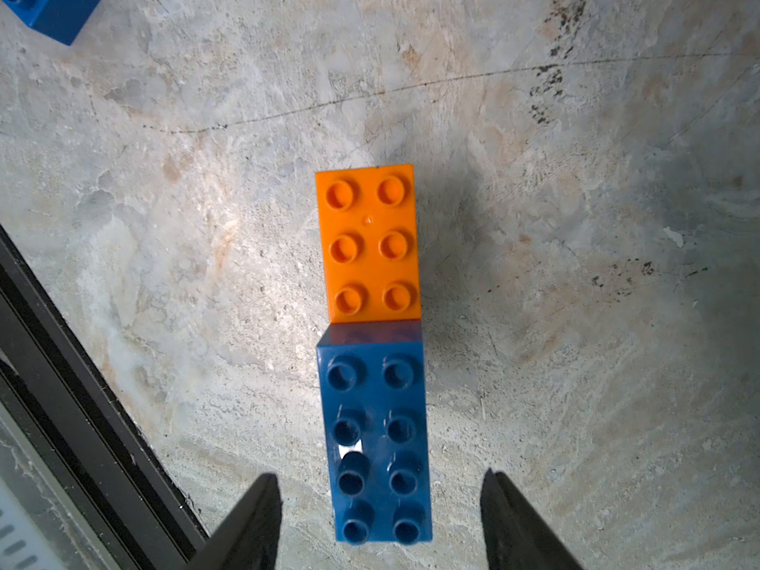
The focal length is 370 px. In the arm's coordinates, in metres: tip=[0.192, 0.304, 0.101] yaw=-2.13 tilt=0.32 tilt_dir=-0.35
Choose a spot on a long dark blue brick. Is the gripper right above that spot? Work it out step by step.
Long dark blue brick: at (375, 413)
Where the gripper would land: (376, 451)
Gap right in the picture ≈ -0.001 m
Gap up in the picture ≈ 0.013 m
Picture right, in the arm's axes = (cos(yaw), sin(yaw)) = (cos(-2.13), sin(-2.13)) = (-0.531, -0.848)
Picture up, in the arm's axes = (-sin(yaw), cos(yaw)) = (0.848, -0.531)
Move = gap right * picture right + gap up * picture up = -0.001 * (-0.531, -0.848) + 0.013 * (0.848, -0.531) = (0.012, -0.006) m
Goal = tip + move = (0.192, 0.304) + (0.012, -0.006) = (0.204, 0.298) m
Length of the move = sqrt(0.012^2 + (-0.006)^2) = 0.013 m
Lined up (within 0.02 m)? 0.013 < 0.02, so yes
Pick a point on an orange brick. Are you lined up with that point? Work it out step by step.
Orange brick: at (369, 242)
Where the gripper would land: (376, 451)
Gap right in the picture ≈ -0.004 m
Gap up in the picture ≈ 0.059 m
Picture right, in the arm's axes = (cos(yaw), sin(yaw)) = (cos(-2.13), sin(-2.13)) = (-0.531, -0.848)
Picture up, in the arm's axes = (-sin(yaw), cos(yaw)) = (0.848, -0.531)
Move = gap right * picture right + gap up * picture up = -0.004 * (-0.531, -0.848) + 0.059 * (0.848, -0.531) = (0.052, -0.028) m
Goal = tip + move = (0.192, 0.304) + (0.052, -0.028) = (0.244, 0.276) m
Length of the move = sqrt(0.052^2 + (-0.028)^2) = 0.059 m
Lined up (within 0.02 m)? 0.059 >= 0.02, so no
